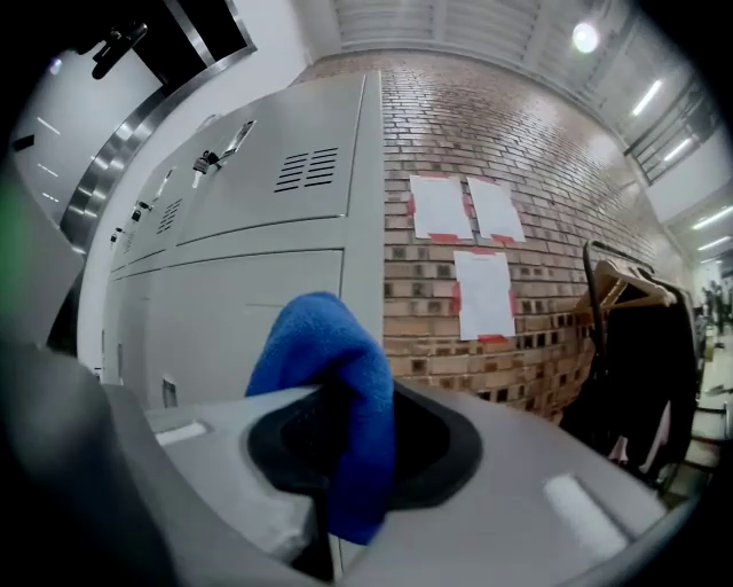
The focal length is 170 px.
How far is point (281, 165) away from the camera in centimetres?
16.7

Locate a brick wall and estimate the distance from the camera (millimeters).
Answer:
[515, 229], 554 millimeters

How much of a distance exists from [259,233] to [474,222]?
695mm

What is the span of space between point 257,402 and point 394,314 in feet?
1.65

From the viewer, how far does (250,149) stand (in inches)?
7.40

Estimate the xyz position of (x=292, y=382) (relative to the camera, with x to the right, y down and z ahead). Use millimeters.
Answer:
(-42, 51, 86)

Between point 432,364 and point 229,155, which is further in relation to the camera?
point 432,364

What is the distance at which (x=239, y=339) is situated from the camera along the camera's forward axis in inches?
5.07

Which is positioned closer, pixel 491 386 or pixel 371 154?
pixel 371 154

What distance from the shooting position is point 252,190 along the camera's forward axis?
16.4 centimetres

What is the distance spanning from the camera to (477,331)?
0.50 meters

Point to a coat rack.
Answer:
[643, 345]

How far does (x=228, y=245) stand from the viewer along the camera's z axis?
0.15 meters

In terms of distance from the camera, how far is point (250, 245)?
0.481ft

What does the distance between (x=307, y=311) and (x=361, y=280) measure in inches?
1.82

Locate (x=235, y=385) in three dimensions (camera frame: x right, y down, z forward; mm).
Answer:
(-119, 84, 121)

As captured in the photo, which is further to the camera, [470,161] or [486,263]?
[470,161]

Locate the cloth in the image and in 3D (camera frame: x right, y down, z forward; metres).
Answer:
[368, 419], at (0.000, 0.069, 0.082)

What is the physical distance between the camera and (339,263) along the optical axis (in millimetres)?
132

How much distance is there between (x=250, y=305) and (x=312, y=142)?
204mm
